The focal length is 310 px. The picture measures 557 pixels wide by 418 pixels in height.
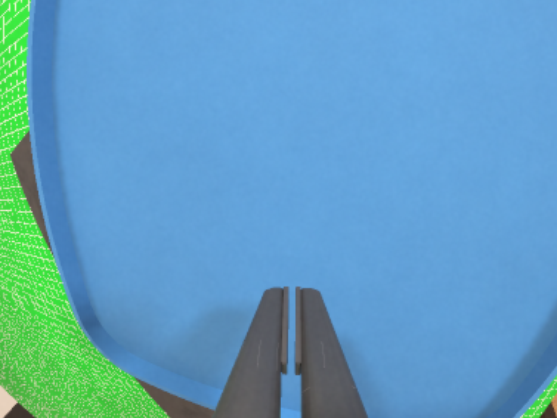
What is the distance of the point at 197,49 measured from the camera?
0.11 metres

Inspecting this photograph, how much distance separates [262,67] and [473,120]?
7.7cm

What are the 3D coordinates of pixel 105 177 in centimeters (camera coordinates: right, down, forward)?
(-8.9, -1.6, 14.5)

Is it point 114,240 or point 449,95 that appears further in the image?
point 114,240

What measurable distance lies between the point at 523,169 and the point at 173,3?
15.0cm

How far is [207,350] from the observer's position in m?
0.17

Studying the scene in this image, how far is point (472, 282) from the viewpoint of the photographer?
0.11m

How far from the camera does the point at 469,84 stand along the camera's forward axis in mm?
86

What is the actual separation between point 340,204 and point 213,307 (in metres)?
0.09

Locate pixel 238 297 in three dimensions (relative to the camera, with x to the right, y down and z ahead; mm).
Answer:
(-20, 43, 147)

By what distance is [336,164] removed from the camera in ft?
0.36

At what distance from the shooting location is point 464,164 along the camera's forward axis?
0.317ft

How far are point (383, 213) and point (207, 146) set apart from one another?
73 mm

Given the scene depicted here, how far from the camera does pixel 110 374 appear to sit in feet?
0.81

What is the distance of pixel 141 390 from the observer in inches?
9.37
